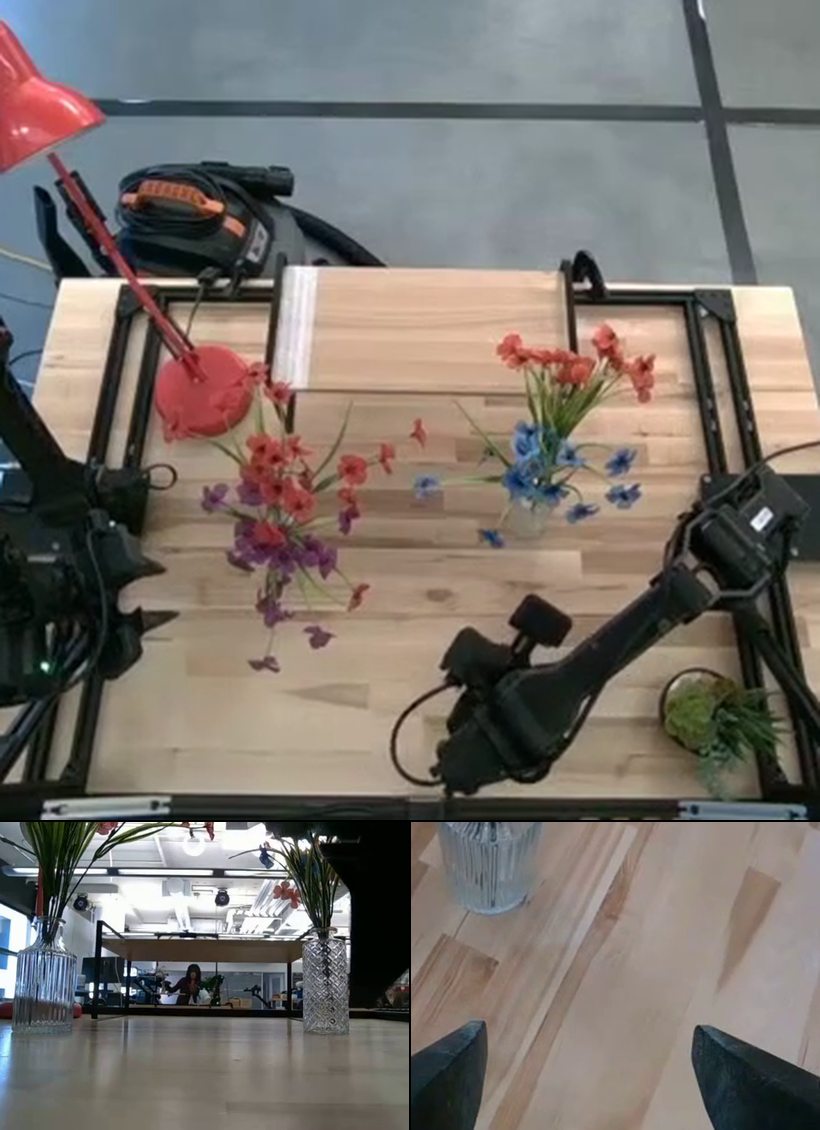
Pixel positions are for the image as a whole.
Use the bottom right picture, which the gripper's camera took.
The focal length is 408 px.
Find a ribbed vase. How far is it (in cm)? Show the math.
Location: (489, 832)
Edge pixels: (439, 830), (540, 830)
Apparent size = 540 - 439 = 101 px
Physical size ≈ 5.5 cm
Distance = focal length · physical size / apparent size = 408 · 5.5 / 101 = 22.2 cm
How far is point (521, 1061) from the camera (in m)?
0.26
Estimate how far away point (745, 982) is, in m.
0.30
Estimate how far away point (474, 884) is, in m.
0.25
